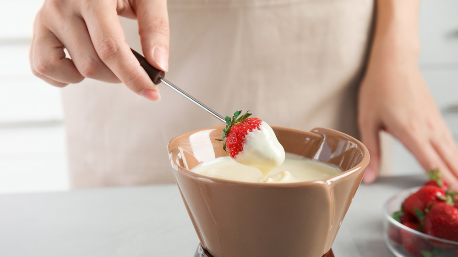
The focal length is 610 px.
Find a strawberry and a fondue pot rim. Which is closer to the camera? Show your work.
Strawberry: pixel (237, 131), depth ≈ 41.3 cm
Fondue pot rim: pixel (280, 186), depth ≈ 34.7 cm
Comparison: 34.7 < 41.3
Closer to the camera: fondue pot rim
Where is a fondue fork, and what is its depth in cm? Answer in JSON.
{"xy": [160, 79], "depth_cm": 50.0}
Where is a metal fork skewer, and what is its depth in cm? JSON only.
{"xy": [193, 99], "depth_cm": 47.0}
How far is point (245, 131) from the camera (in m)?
0.410
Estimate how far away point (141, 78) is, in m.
0.484
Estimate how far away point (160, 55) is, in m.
0.490
